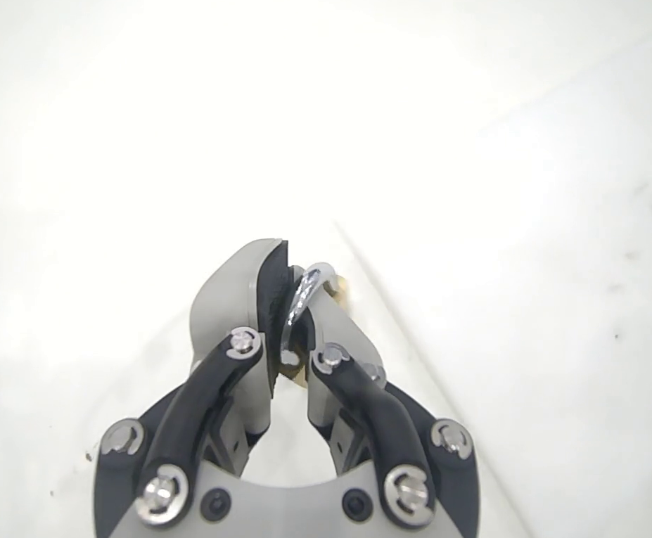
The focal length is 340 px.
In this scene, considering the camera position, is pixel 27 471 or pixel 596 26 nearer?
pixel 27 471

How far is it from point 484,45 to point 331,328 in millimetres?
196

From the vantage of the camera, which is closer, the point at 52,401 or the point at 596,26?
the point at 52,401

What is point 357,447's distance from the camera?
0.079 metres

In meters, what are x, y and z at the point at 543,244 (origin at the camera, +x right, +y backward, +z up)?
(0.115, -0.187, 0.013)

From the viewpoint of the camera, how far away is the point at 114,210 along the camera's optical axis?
16.5 centimetres

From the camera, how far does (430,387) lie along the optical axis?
17.2 centimetres

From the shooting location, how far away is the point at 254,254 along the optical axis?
0.377ft

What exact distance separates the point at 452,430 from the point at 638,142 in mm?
225

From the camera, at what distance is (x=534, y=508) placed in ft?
0.560

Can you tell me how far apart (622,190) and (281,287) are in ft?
0.669

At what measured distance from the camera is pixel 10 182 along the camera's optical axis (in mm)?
161

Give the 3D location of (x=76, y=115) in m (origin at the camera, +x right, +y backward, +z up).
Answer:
(-0.137, -0.169, 0.085)

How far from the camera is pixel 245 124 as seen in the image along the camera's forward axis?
178 millimetres

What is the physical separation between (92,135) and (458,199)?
7.91 inches

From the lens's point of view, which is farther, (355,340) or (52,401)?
(52,401)

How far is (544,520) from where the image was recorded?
170mm

